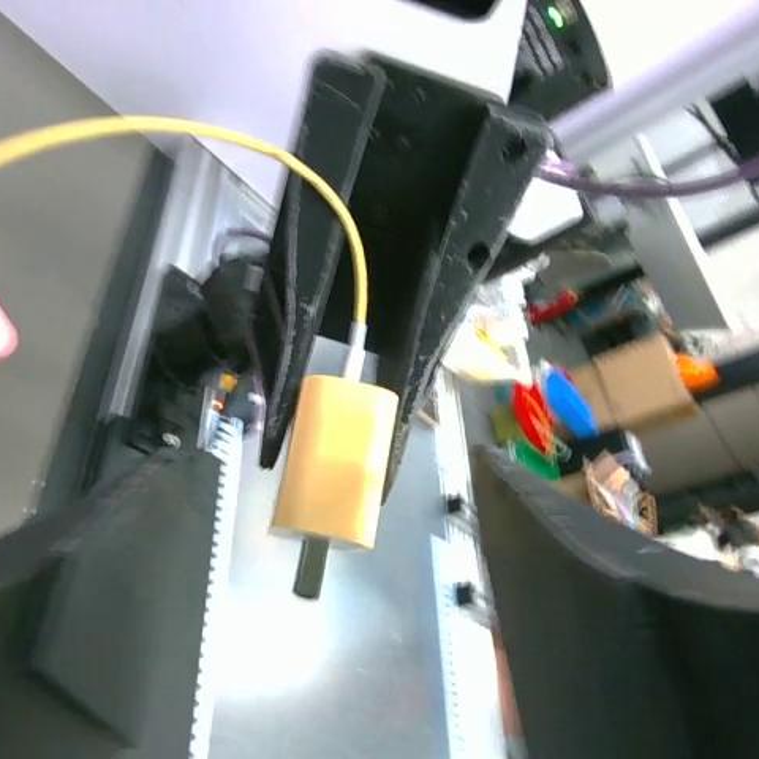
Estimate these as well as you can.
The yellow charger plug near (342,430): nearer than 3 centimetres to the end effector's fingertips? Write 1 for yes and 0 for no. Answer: 1
